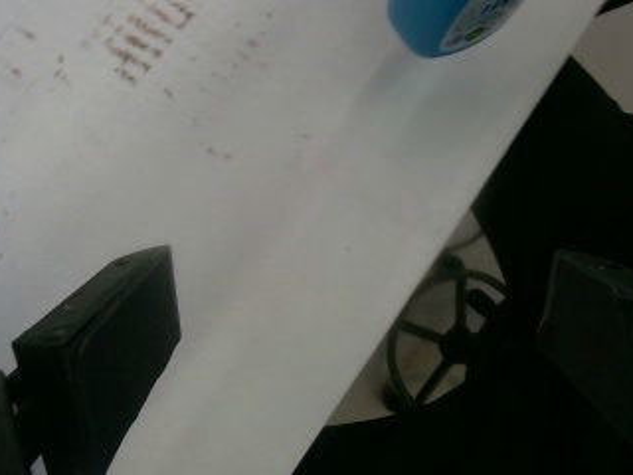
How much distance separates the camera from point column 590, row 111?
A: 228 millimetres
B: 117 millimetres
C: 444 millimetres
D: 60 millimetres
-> C
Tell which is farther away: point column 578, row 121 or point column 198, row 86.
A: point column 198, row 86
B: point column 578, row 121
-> B
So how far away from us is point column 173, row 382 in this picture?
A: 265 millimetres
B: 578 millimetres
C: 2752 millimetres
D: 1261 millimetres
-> A
